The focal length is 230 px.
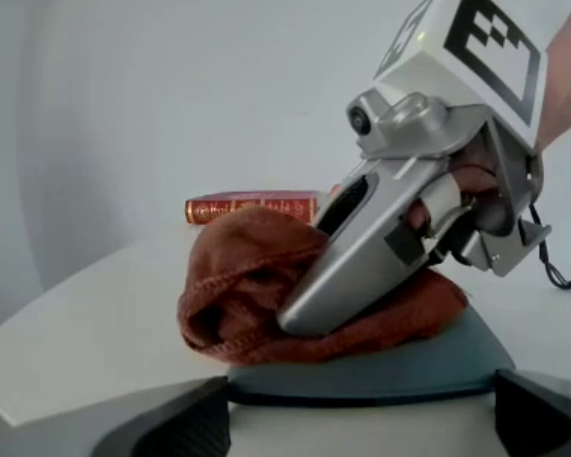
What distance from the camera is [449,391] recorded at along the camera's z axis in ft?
0.194

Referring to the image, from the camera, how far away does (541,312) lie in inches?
4.41

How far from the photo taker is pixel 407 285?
0.366 ft

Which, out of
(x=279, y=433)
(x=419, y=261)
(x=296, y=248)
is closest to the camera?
(x=279, y=433)

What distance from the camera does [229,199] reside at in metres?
0.507

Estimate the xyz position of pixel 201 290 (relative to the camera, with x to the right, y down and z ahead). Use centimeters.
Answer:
(-4.4, 3.0, 11.6)

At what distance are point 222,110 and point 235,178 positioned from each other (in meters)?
0.193

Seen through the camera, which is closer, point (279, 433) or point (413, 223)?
point (279, 433)

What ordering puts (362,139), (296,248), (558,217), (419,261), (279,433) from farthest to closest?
(558,217) > (362,139) > (296,248) > (419,261) > (279,433)

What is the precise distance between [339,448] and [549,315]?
22.3 cm

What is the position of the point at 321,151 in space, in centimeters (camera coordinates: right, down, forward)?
(8.9, -20.8, 61.0)

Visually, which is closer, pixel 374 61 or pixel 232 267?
pixel 232 267

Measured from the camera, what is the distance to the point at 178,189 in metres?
0.702

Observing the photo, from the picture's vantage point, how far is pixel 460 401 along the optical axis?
5.8cm

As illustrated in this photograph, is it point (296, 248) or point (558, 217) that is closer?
point (296, 248)

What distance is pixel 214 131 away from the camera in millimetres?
655

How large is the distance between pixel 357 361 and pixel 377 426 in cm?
3.7

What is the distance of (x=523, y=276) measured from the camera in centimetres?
18.0

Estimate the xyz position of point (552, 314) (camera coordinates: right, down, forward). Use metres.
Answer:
(0.242, 0.072, 0.105)

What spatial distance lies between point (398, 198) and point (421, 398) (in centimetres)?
9.0

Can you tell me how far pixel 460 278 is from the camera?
199 mm

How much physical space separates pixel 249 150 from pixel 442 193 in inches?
23.99

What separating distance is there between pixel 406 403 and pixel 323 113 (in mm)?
651
